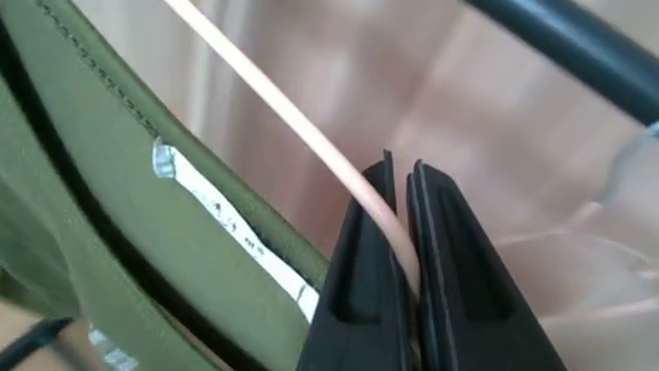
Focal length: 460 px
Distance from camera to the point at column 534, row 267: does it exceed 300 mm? yes
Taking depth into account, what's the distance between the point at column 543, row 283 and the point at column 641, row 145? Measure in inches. Best guess: 9 in.
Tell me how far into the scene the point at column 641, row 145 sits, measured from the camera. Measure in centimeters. 36 cm, roughly.
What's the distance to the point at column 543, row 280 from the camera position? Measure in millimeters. Looks like 528 mm.
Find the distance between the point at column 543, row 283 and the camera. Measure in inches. It's about 21 in away.
